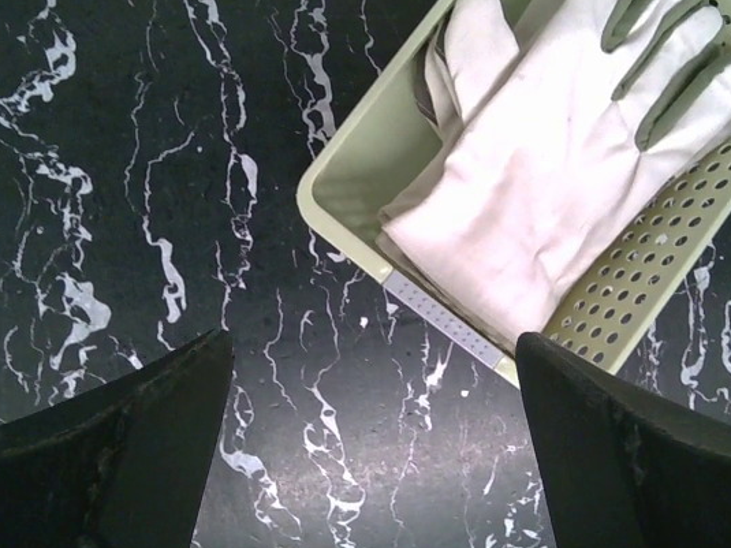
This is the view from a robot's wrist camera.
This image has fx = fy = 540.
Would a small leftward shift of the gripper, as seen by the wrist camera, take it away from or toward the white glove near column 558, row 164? Away from
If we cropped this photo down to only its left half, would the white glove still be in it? No
